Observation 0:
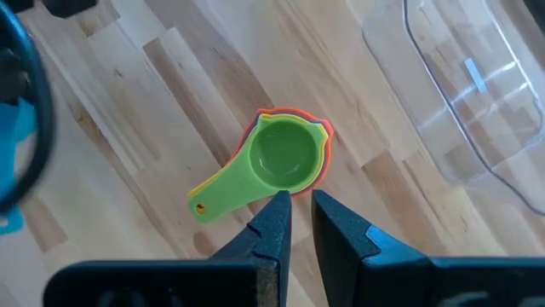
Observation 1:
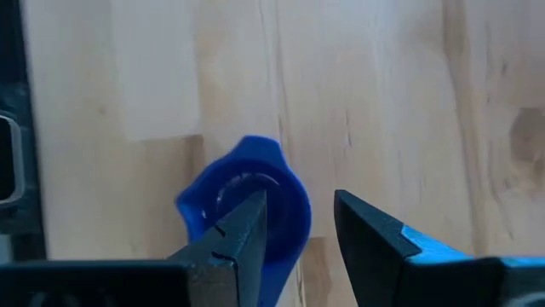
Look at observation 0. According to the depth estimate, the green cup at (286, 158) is 27 centimeters from the camera.
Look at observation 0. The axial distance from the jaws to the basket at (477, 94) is 24 centimeters.
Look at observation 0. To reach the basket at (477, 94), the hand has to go right.
